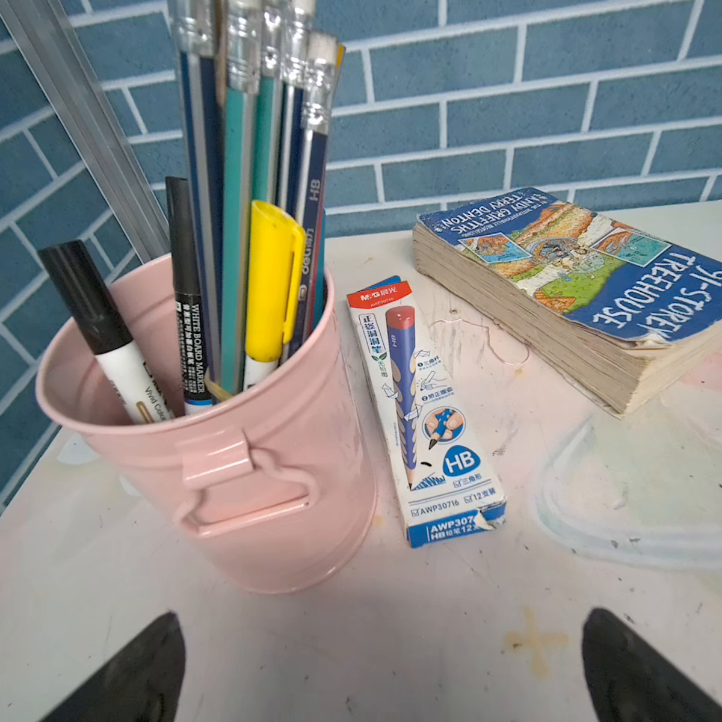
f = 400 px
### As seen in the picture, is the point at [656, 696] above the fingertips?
no

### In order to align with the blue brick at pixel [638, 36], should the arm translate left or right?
right

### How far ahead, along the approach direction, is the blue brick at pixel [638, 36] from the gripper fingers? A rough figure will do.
34 centimetres

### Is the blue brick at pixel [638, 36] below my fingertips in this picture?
no

